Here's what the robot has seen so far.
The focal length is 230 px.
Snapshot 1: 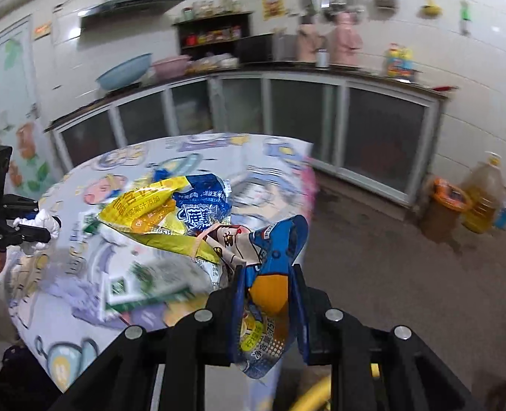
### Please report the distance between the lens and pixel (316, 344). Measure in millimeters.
Roughly 66 millimeters.

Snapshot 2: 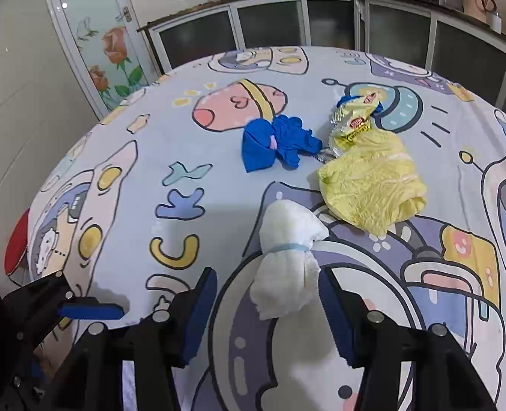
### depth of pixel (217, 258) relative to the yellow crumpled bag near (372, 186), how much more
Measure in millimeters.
Roughly 27 millimeters.

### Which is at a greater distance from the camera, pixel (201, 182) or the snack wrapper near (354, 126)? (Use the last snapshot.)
Pixel (201, 182).

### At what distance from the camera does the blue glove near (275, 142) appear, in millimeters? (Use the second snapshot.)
Roughly 217 millimeters.

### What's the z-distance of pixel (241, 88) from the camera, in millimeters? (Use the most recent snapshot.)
Roughly 360 millimeters.

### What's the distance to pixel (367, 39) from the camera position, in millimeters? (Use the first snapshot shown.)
Roughly 1146 millimeters.

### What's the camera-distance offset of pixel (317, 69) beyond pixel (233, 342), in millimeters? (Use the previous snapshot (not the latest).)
Roughly 1003 millimeters.

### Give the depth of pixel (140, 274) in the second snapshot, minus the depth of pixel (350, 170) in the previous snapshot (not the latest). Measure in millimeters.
-1074 millimeters.

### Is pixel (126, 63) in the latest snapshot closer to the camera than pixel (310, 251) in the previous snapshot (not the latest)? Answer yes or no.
No.

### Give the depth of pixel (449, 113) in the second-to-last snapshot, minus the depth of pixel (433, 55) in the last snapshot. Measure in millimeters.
261 millimeters.

